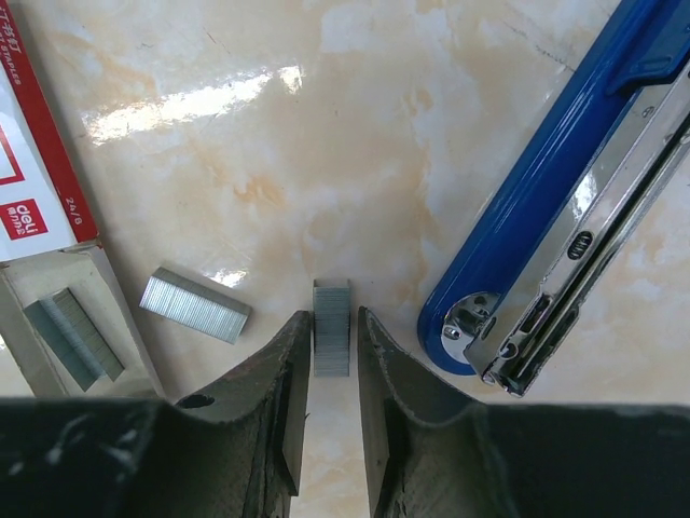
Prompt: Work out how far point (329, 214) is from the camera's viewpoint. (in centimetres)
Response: 14.0 centimetres

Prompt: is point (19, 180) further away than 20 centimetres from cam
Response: no

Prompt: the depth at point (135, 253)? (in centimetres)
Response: 14.0 centimetres

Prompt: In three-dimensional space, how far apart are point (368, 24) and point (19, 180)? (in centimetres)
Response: 10.8 centimetres

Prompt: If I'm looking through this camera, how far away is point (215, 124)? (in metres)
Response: 0.129 metres

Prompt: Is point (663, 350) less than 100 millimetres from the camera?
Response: no

